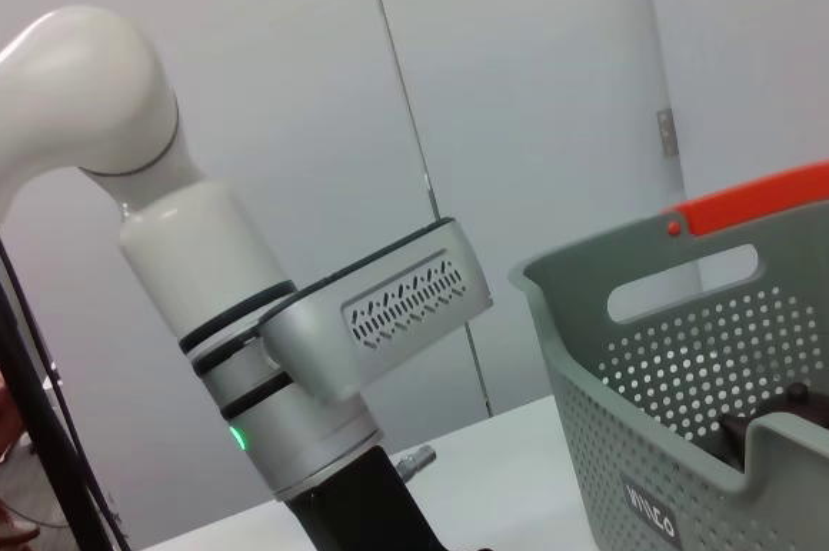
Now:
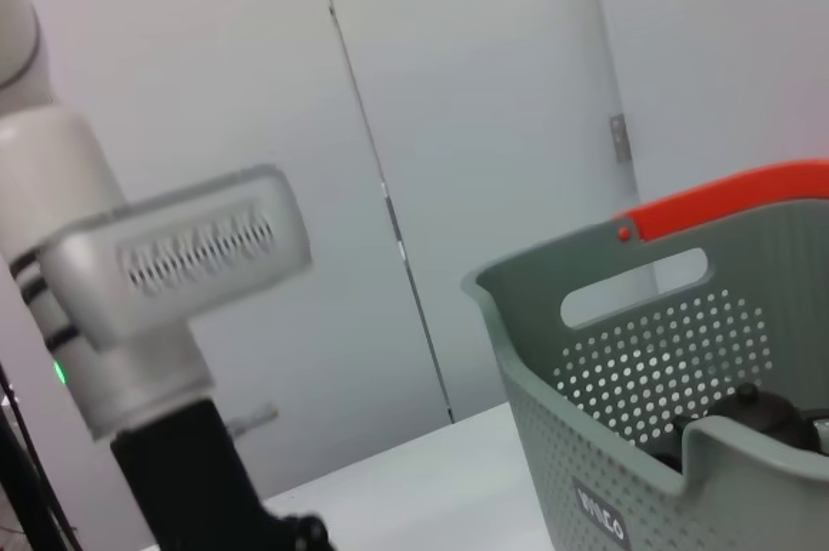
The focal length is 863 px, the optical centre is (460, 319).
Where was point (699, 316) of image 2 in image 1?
[749, 313]
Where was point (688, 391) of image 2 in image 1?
[735, 390]
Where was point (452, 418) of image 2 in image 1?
[490, 412]
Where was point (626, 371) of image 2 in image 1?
[672, 368]
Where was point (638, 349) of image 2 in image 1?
[684, 345]
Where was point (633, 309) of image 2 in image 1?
[681, 304]
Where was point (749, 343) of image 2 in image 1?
[799, 342]
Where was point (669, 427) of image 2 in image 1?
[715, 426]
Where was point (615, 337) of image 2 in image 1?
[662, 333]
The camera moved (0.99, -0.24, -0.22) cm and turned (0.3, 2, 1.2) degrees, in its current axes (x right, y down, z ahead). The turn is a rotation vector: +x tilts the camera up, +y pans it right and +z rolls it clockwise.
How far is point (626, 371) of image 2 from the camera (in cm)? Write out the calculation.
In image 1: (672, 368)
Lens distortion: small
Corrected for the turn = (672, 368) rotated by (-0.3, -2, -1.2) degrees = (641, 368)
Parallax in x = 641 - 626 = 15 px
Pixels from centre = 641 - 460 = 181 px
Depth = (focal length × move right - pixels from centre × move ahead) / parallax = (863 × 0.99 - 181 × (-0.22)) / 15 = (854.37 - (-39.82)) / 15 = 894.19 / 15 = 59.6 cm
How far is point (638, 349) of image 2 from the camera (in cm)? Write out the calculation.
In image 1: (684, 345)
Lens distortion: small
Corrected for the turn = (684, 345) rotated by (-0.3, -2, -1.2) degrees = (653, 345)
Parallax in x = 653 - 638 = 15 px
Pixels from centre = 653 - 460 = 193 px
Depth = (focal length × move right - pixels from centre × move ahead) / parallax = (863 × 0.99 - 193 × (-0.22)) / 15 = (854.37 - (-42.46)) / 15 = 896.83 / 15 = 59.8 cm
